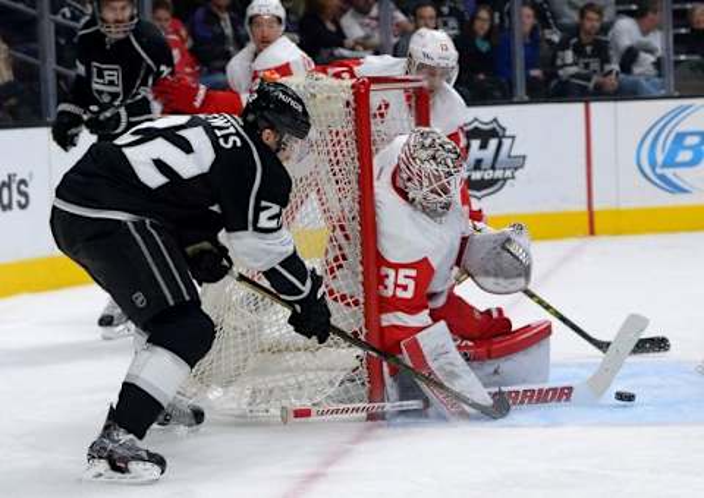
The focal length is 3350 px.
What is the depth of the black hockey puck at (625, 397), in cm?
831.2
